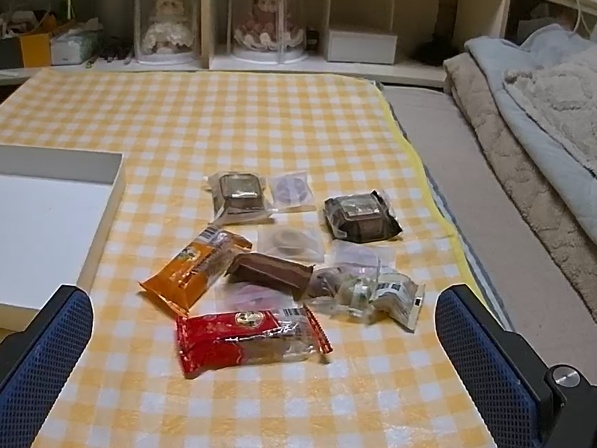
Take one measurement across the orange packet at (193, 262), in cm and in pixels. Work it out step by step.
Physical size ≈ 4.8 cm
Opposite edges: (181, 250), (213, 283)
Size in pixels = √((213 - 181)² + (283 - 250)²) = 46 px
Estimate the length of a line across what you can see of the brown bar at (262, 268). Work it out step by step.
Physical size ≈ 8.1 cm
Opposite edges: (234, 260), (308, 282)
Size in pixels = √((308 - 234)² + (282 - 260)²) = 77 px
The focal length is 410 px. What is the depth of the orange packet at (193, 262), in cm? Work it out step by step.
Depth = focal length · physical size / size in pixels = 410 · 4.8 / 46 = 42.8 cm
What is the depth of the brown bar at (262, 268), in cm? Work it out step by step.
Depth = focal length · physical size / size in pixels = 410 · 8.1 / 77 = 43.1 cm
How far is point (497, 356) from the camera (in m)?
0.076
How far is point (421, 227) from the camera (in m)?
0.504
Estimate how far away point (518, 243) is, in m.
0.505
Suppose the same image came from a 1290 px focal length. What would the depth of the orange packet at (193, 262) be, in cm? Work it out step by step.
Depth = focal length · physical size / size in pixels = 1290 · 4.8 / 46 = 134.6 cm
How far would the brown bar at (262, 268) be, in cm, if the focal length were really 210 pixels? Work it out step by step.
Depth = focal length · physical size / size in pixels = 210 · 8.1 / 77 = 22.1 cm
